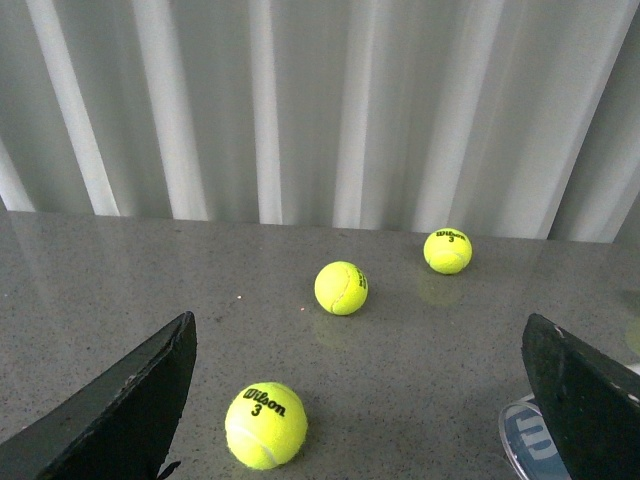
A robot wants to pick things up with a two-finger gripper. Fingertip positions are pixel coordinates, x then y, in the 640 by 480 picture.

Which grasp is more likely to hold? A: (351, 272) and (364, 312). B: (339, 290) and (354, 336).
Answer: A

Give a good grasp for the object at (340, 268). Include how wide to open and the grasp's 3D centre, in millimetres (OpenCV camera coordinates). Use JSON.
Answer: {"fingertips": [[308, 289], [374, 292]], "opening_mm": 84, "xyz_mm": [28, 57, 504]}

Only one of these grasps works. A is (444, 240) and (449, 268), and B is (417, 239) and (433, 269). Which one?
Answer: A

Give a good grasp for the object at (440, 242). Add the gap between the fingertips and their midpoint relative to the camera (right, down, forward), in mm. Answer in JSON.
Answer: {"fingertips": [[422, 241], [471, 265]], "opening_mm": 86, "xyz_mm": [191, 11, 605]}

